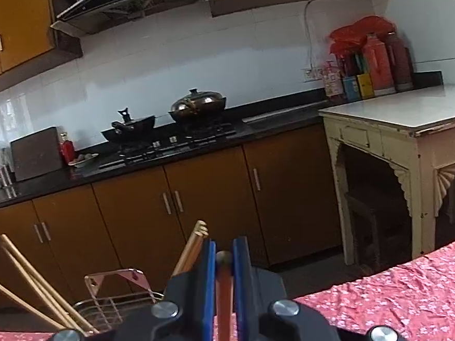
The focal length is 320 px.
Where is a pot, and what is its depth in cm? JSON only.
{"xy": [197, 104], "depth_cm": 158.2}
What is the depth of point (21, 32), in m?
1.433
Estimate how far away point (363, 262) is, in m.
1.349
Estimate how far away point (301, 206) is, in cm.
151.5
